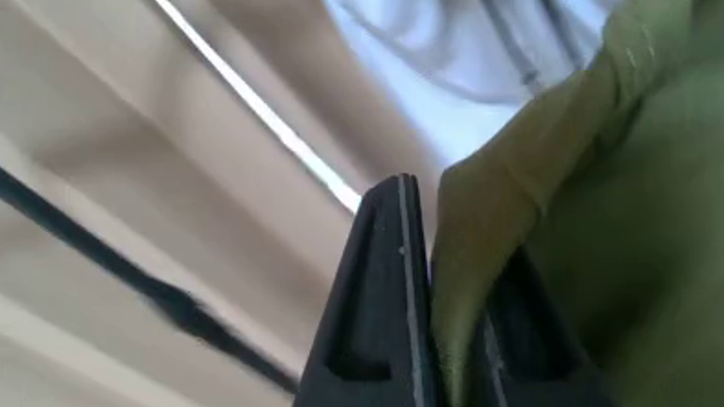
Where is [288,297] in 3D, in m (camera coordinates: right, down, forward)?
(-0.113, 0.145, 0.923)

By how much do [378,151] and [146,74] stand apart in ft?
1.006

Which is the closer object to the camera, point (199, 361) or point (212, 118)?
point (212, 118)

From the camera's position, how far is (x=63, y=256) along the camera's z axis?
29.83 inches

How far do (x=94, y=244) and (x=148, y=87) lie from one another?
25.3cm

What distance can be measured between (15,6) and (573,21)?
0.547 m

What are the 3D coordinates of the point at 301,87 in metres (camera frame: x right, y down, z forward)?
(-0.073, -0.140, 0.733)

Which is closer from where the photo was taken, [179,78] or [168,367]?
[179,78]

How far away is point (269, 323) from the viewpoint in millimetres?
907

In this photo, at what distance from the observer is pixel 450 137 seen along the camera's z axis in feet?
2.219

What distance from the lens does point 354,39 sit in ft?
2.115

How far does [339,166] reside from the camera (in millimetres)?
795

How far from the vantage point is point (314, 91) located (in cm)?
74.5

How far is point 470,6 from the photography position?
496 mm

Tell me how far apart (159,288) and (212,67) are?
267 millimetres

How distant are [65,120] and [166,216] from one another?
16.5 centimetres

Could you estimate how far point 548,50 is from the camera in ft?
1.563

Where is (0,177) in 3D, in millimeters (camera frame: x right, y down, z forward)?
(-282, -20, 476)

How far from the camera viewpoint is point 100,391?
903 mm

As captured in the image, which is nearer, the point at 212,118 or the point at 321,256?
the point at 212,118

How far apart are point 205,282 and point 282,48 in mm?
332
